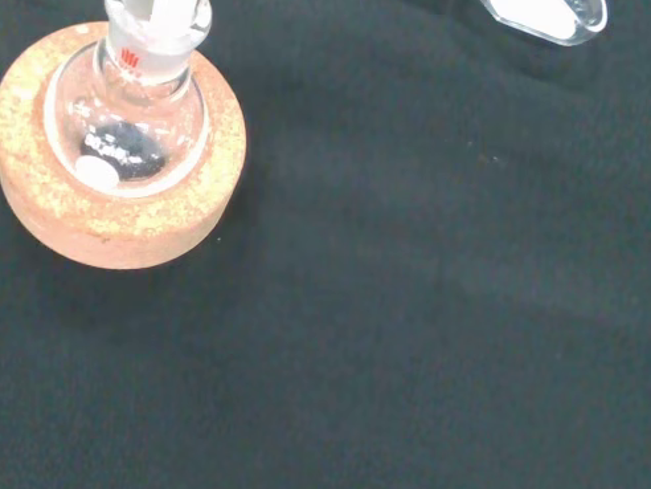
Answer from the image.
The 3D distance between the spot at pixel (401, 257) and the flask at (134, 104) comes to 12.1 cm.
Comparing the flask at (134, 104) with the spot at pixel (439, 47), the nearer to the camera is the flask at (134, 104).
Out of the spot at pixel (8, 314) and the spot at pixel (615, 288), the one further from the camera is the spot at pixel (615, 288).
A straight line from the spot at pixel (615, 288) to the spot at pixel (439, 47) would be 12.7 cm long.
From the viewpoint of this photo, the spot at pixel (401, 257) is 31.0 cm away.
